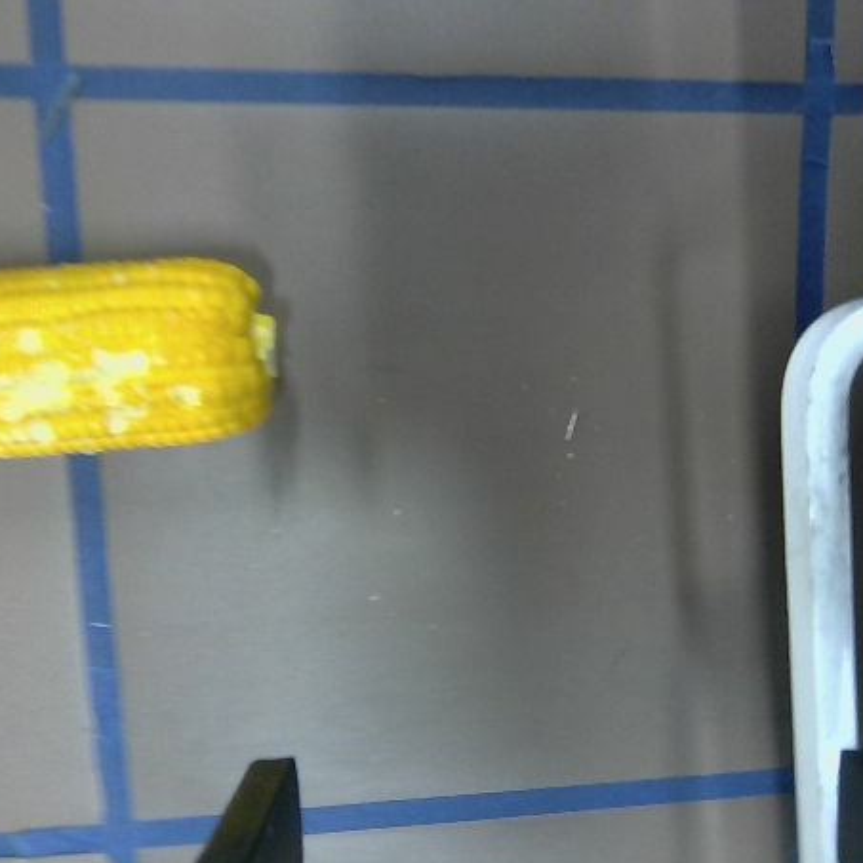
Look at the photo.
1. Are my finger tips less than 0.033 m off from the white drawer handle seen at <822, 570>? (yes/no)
no
